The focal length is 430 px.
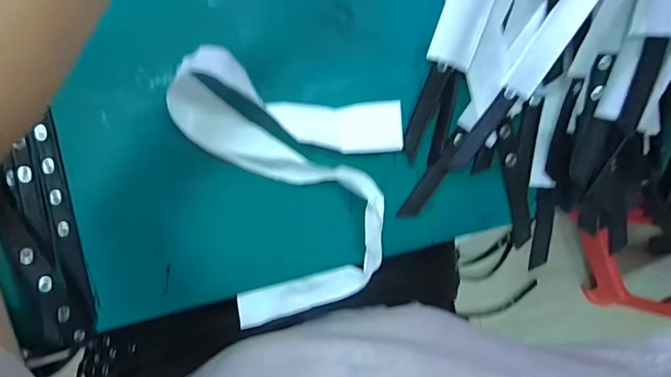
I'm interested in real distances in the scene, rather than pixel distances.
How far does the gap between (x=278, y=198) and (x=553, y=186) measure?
28.7 cm

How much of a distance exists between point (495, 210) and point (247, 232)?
26.2 cm

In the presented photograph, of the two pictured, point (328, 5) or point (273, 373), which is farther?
point (328, 5)

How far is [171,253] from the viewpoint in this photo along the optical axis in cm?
41.1

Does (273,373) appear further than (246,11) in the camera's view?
No

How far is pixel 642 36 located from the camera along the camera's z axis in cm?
38.0

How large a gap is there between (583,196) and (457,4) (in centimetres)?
24.0

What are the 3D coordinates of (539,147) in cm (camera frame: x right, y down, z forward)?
(21.3, -4.2, 44.3)

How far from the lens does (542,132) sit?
1.451 feet

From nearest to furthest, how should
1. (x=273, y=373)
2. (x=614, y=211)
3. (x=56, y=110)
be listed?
(x=273, y=373), (x=56, y=110), (x=614, y=211)

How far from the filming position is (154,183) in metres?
0.408

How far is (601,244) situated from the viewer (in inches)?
41.71

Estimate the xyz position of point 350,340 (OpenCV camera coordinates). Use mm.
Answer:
(10, 105, 294)

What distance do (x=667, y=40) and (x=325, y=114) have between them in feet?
0.999

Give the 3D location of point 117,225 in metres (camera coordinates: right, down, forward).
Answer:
(-0.206, 0.035, 0.401)

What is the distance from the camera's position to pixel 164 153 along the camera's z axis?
0.409 meters

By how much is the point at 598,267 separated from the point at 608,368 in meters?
1.018

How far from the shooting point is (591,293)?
120.9 centimetres

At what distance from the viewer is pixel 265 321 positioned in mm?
417

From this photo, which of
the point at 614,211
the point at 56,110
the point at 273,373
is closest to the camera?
the point at 273,373

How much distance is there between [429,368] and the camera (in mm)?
261

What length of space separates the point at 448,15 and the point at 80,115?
351mm
